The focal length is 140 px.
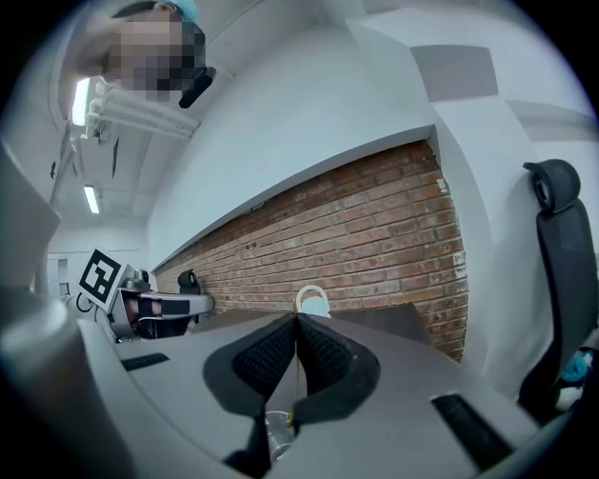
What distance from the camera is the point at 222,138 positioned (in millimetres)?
927

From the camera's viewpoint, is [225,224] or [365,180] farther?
[225,224]

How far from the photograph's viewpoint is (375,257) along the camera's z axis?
565 mm

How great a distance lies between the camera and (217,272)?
1.140 m

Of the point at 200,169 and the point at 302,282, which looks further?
the point at 200,169

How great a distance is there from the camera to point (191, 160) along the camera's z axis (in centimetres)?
122.2

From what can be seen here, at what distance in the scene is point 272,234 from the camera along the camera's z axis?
2.730 feet

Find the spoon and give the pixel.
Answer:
(298, 384)

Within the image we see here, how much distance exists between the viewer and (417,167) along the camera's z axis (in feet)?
1.544

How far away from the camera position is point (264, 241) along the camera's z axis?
2.834ft

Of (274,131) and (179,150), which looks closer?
(274,131)

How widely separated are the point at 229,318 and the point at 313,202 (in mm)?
876

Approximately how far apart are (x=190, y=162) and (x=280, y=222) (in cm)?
135.7

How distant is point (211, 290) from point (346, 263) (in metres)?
1.256

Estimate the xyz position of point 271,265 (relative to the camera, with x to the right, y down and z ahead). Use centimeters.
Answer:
(-16.4, 15.3, 83.6)

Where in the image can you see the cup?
(276, 434)

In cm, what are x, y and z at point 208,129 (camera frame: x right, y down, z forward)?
(-90.7, -110.5, 108.8)

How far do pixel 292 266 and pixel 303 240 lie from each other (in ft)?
0.500

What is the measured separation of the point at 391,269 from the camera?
53.1cm
